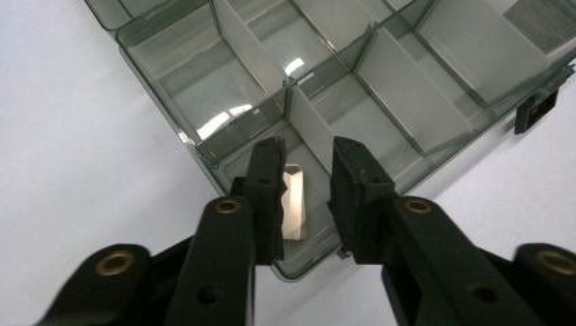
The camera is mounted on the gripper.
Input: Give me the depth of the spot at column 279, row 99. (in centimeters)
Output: About 13.0 centimeters from the camera.
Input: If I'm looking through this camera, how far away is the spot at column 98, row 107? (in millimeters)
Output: The camera is 162 millimeters from the spot at column 98, row 107.
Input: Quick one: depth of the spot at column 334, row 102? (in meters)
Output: It's about 0.166 meters away.
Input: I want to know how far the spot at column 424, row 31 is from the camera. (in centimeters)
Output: It's roughly 17.2 centimeters from the lens.
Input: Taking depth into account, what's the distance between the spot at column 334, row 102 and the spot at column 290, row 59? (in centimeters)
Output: 3.7 centimeters or so.
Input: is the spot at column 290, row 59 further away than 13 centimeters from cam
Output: Yes.
